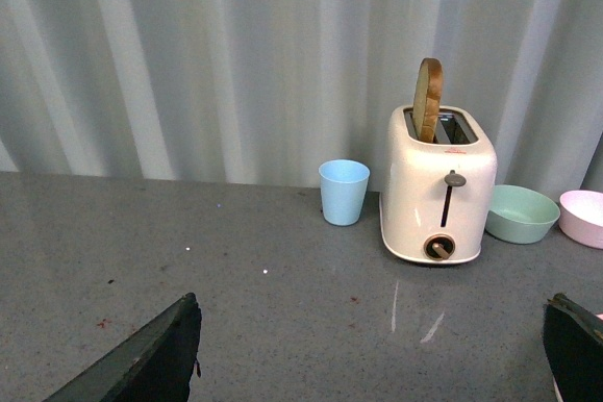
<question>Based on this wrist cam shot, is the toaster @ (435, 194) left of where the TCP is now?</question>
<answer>no</answer>
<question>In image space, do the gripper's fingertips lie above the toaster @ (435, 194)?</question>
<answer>no</answer>
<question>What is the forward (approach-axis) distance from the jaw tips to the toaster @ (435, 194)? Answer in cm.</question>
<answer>37.9 cm</answer>
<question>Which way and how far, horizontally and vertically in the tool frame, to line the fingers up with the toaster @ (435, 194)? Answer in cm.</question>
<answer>right 11.7 cm, down 15.5 cm</answer>
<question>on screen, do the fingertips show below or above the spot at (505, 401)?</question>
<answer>above</answer>
